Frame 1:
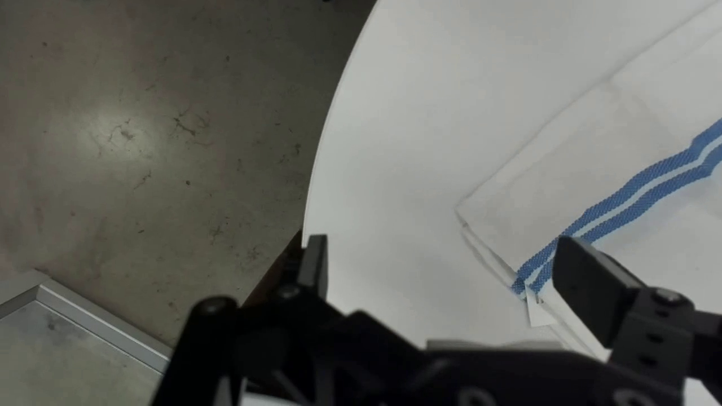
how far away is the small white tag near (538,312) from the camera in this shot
317 mm
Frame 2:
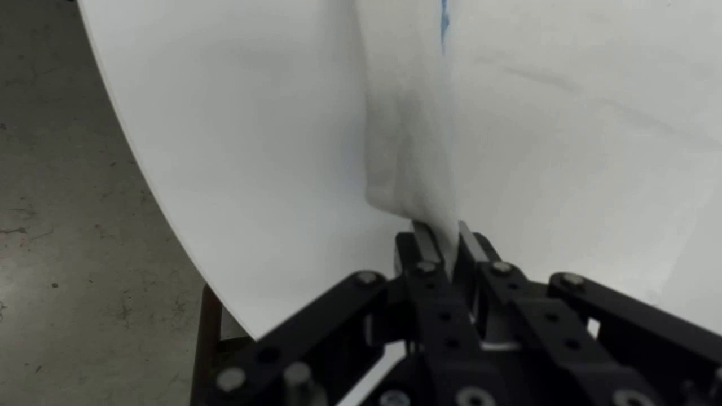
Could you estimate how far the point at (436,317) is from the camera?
99 mm
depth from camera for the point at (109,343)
1067 mm
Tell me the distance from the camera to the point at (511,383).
87 mm
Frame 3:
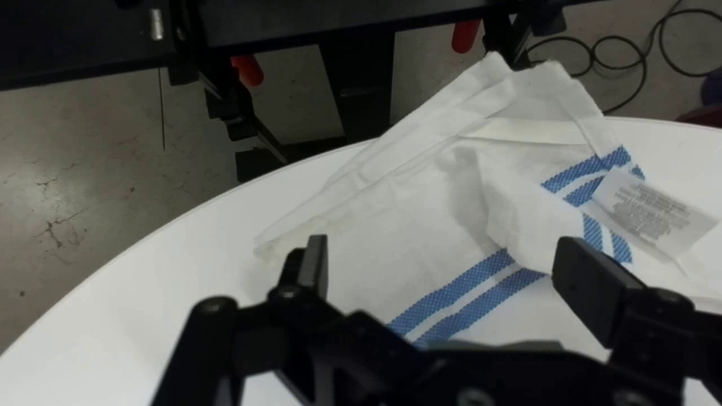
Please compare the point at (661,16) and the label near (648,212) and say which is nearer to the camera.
the label near (648,212)
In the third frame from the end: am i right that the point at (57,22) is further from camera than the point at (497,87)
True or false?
true
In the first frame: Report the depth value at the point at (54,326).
1427 mm
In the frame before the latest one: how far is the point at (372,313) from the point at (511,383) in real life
41 mm
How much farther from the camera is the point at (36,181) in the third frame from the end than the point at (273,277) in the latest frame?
1057 mm
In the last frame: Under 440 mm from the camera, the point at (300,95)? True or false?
false
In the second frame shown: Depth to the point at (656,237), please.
304 mm
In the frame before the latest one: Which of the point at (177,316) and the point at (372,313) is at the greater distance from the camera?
the point at (177,316)
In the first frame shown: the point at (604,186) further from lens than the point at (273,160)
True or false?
false
